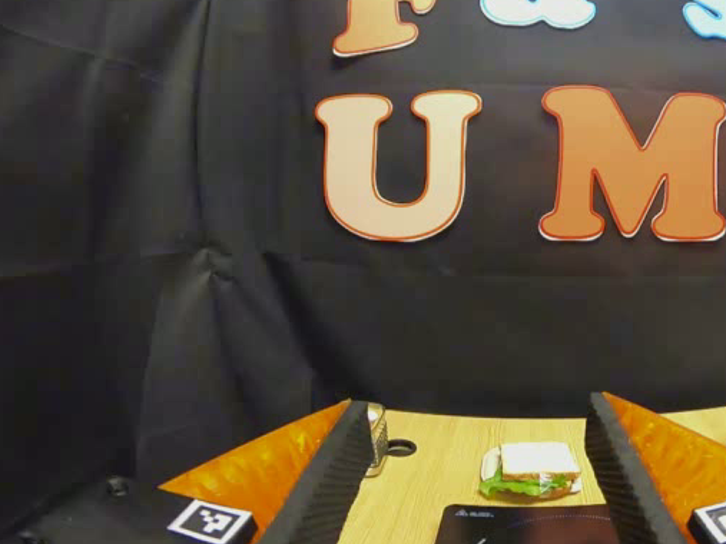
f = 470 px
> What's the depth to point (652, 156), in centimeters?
Looking through the camera, point (652, 156) is about 66.5 cm away.
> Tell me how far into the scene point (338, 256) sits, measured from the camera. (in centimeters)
From where the picture was taken, point (338, 256) is about 90.3 cm away.
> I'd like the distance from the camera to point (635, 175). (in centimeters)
Looking through the camera, point (635, 175) is about 68.3 cm away.
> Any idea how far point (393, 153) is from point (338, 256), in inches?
The real-world distance between point (393, 153) and point (338, 256) is approximately 9.9 in.
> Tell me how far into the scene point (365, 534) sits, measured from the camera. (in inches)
In this image, the depth of point (365, 534) is roughly 18.9 in.
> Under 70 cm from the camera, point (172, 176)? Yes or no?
no
